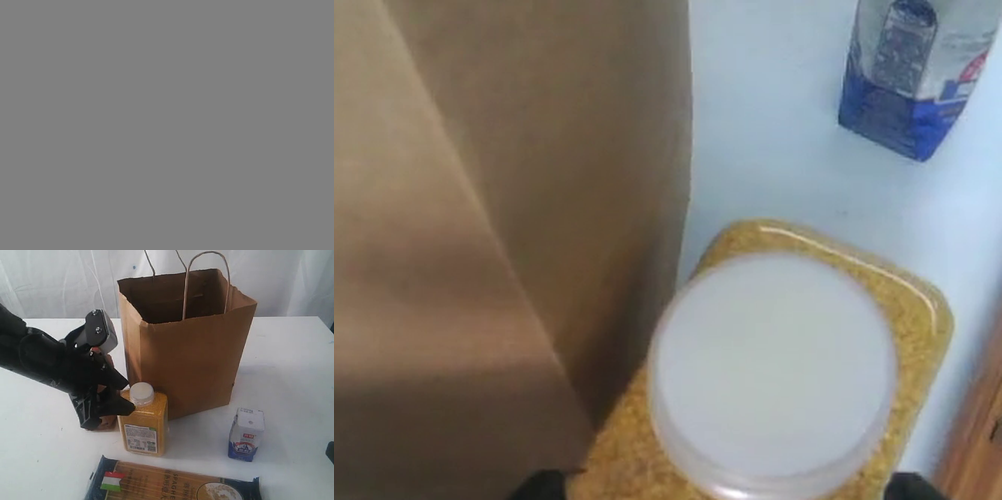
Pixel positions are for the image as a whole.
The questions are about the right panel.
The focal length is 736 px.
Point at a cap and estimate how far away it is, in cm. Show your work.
Pixel: (774, 377)
Edges: (650, 380), (896, 380)
Span in the image = 896 - 650 = 246 px
Actual span ≈ 3.9 cm
Distance = focal length × actual span / span in the image = 736 × 3.9 / 246 = 11.7 cm
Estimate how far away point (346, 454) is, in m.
0.180
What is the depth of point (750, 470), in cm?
11.3
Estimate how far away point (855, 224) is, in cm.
30.5
